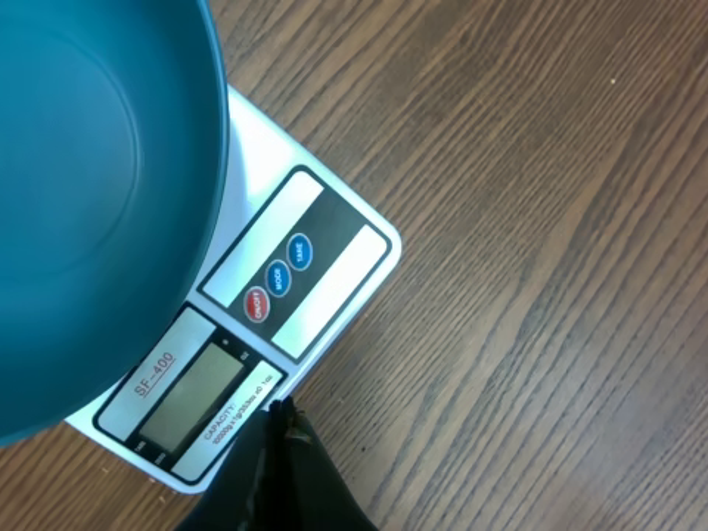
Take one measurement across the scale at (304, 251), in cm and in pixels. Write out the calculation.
Actual span: about 15.4 cm
Edge pixels: (136, 464), (321, 163)
Apparent span = sqrt((321 - 136)^2 + (464 - 163)^2) = 353 px
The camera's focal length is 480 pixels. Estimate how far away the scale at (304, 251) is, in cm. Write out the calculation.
Distance from the camera = focal length * actual span / apparent span = 480 * 15.4 / 353 = 20.9 cm
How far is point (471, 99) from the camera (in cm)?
21.8
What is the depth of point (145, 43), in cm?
15.2
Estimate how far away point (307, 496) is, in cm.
6.2
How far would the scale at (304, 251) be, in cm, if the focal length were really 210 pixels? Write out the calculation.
Distance from the camera = focal length * actual span / apparent span = 210 * 15.4 / 353 = 9.2 cm
